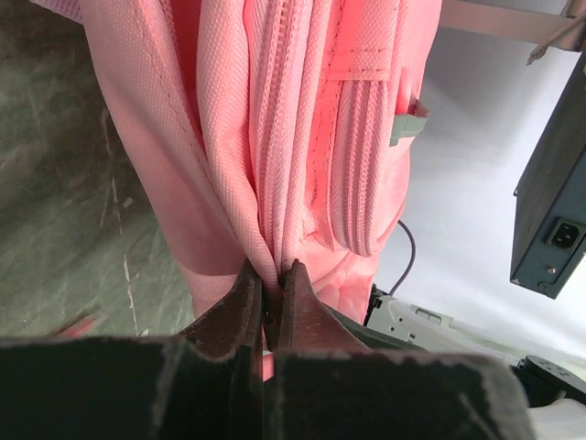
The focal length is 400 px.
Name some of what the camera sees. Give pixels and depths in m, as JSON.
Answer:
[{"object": "pink backpack", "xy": [222, 137], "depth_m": 0.105}]

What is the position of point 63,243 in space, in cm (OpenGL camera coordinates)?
(-12.5, -1.3, -21.5)

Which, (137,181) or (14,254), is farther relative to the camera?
(137,181)

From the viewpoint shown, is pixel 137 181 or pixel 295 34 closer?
pixel 295 34

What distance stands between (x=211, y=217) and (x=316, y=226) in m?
0.040

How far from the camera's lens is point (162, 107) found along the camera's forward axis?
10.8 centimetres

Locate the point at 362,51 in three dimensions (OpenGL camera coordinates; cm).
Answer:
(2.0, 5.0, -11.6)

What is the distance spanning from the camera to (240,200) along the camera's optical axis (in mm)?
113

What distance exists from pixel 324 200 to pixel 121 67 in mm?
74

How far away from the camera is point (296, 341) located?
7.6 cm

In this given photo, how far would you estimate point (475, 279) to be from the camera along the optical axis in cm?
86.0

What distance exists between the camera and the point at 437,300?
928mm

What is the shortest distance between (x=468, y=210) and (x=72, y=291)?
2.403ft

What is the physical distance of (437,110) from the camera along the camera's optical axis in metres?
0.715

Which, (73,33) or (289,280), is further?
(73,33)

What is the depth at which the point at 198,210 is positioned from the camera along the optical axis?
133 millimetres

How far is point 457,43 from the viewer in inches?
25.65

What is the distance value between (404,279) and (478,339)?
0.802ft
